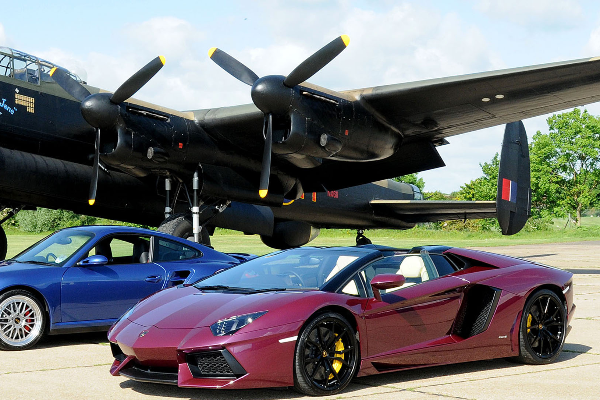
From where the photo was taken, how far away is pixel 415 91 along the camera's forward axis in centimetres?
1827

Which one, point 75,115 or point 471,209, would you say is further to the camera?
point 471,209

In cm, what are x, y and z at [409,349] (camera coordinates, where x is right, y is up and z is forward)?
(97, -132, 717)

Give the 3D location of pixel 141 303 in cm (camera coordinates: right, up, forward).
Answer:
(-147, -96, 749)

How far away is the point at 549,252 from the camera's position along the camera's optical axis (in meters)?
34.5

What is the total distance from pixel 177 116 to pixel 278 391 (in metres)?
14.0

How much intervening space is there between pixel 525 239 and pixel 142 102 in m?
38.6

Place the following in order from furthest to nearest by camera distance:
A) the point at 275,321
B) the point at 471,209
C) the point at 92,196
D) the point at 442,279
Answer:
the point at 471,209 → the point at 92,196 → the point at 442,279 → the point at 275,321

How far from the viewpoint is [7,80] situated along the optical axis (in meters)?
19.6

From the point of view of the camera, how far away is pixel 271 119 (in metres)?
17.8

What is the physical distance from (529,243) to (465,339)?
40.2 m

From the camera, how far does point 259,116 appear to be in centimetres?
1955

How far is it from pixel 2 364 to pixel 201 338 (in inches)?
114

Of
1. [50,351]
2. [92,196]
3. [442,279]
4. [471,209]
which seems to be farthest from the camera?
[471,209]

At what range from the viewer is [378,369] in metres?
6.98

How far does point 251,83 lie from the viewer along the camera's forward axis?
18972 millimetres

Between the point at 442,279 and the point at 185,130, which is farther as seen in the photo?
the point at 185,130

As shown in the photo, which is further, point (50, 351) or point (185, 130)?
point (185, 130)

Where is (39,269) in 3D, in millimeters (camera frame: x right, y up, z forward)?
(-3014, -809, 9318)

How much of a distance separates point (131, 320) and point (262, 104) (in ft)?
35.5

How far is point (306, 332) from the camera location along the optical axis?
6459mm

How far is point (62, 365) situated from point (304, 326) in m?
2.98

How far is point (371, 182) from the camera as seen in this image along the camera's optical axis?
82.5 feet
